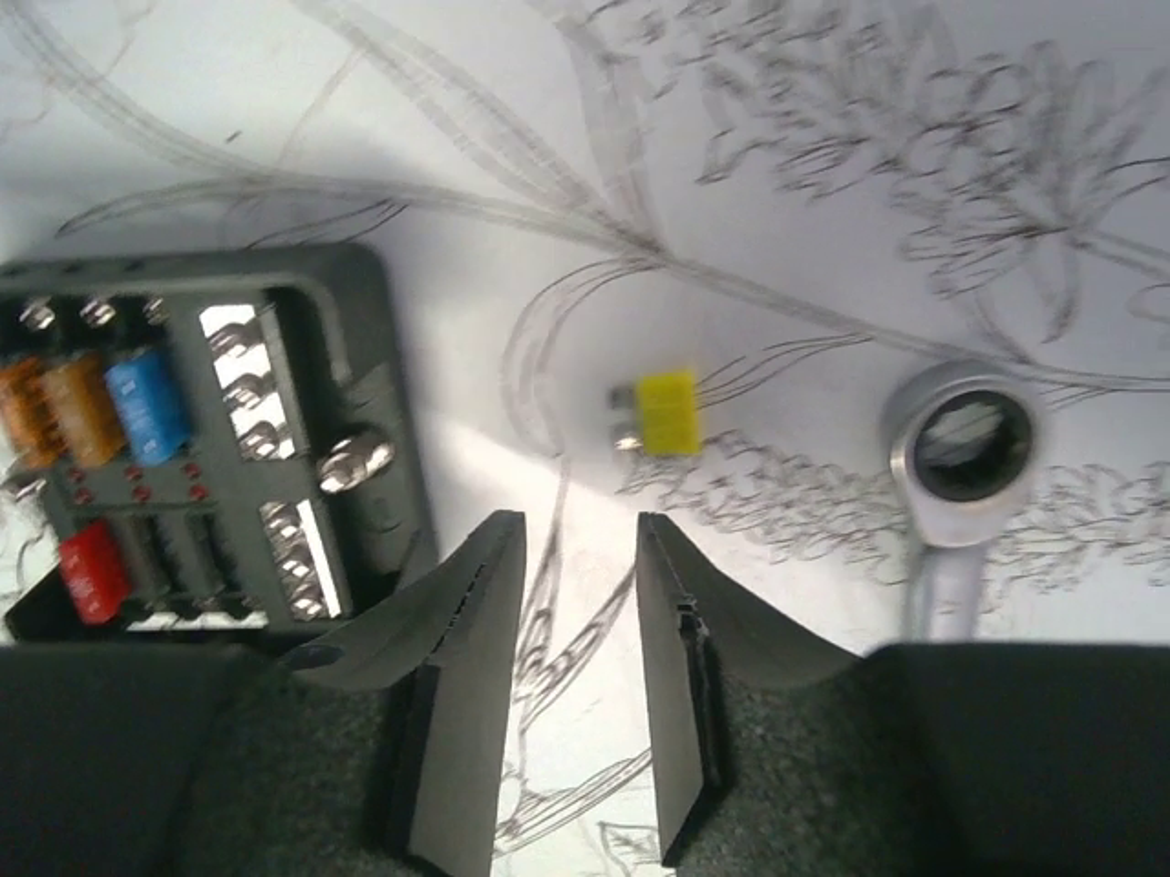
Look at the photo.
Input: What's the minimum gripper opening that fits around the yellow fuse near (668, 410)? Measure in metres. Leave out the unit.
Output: 0.013
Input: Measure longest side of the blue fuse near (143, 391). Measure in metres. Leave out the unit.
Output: 0.020
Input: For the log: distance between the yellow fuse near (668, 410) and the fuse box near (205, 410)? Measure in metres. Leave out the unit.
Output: 0.093
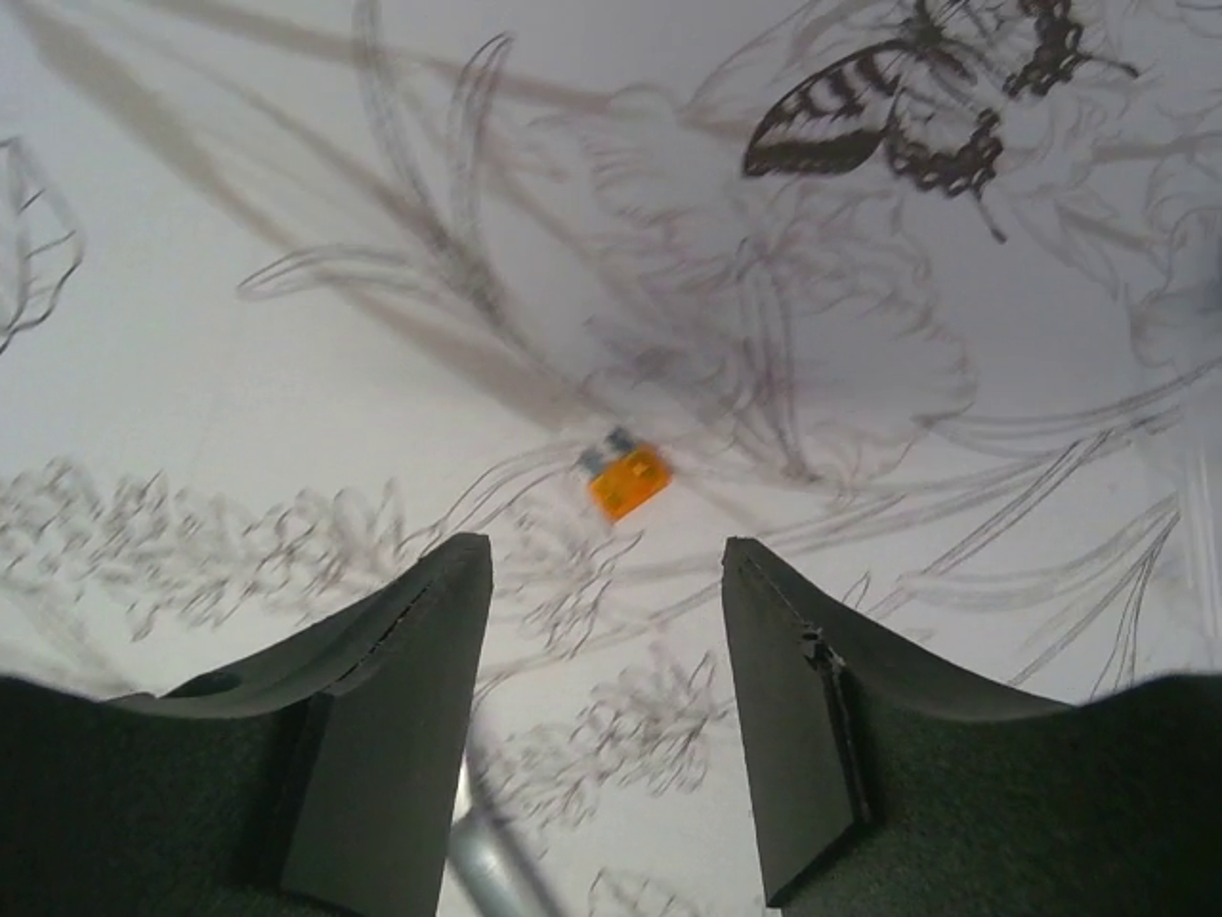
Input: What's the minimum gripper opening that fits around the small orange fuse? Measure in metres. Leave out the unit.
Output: 0.019
